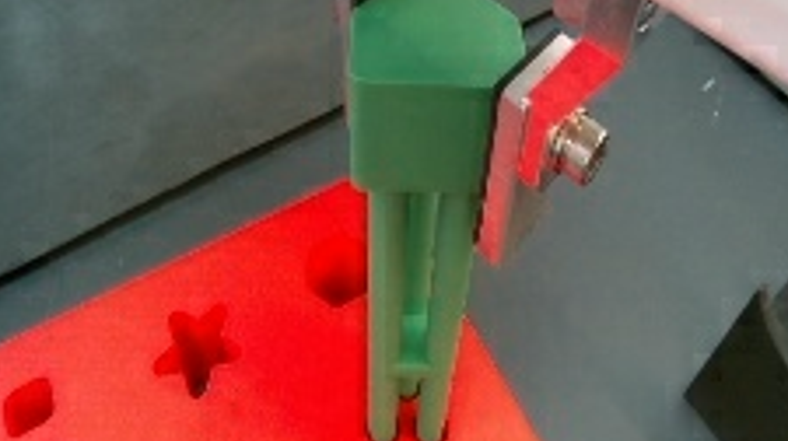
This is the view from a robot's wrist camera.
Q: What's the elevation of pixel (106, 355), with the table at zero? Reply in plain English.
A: Its height is 0.049 m.
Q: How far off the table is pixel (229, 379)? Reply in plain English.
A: It's 0.049 m up.
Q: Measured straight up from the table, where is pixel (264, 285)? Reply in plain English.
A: It's 0.049 m up.
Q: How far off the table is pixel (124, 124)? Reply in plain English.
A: Its height is 0.034 m.
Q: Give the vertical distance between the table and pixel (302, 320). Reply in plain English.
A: Its height is 0.049 m.
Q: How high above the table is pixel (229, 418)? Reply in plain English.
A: It's 0.049 m up.
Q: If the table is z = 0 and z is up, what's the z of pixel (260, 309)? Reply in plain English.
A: Its height is 0.049 m.
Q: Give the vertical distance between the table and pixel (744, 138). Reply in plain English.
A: Its height is 0.000 m.
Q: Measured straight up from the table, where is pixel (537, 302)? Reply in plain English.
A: It's 0.000 m up.
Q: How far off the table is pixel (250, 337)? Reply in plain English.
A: Its height is 0.049 m.
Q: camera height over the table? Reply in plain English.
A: It's 0.260 m up.
